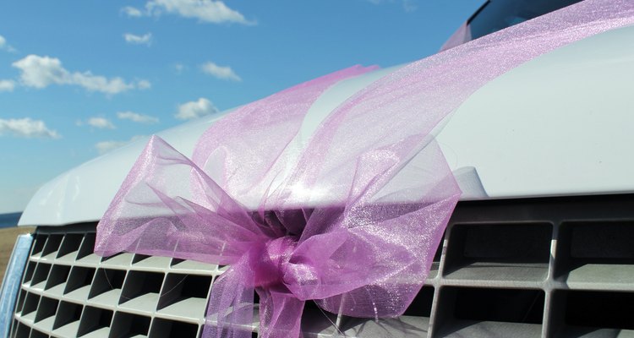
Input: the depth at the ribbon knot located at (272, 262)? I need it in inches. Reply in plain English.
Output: 36.2 inches from the camera.
